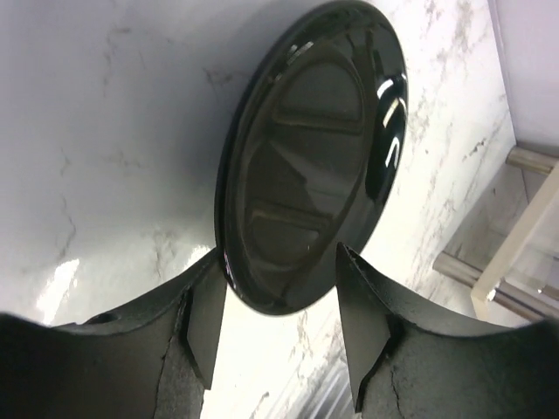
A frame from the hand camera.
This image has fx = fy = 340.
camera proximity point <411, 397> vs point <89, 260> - point <411, 397>
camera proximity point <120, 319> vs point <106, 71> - point <120, 319>
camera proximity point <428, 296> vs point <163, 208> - point <163, 208>
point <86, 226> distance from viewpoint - 4.9 in
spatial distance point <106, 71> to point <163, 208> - 2.2 in
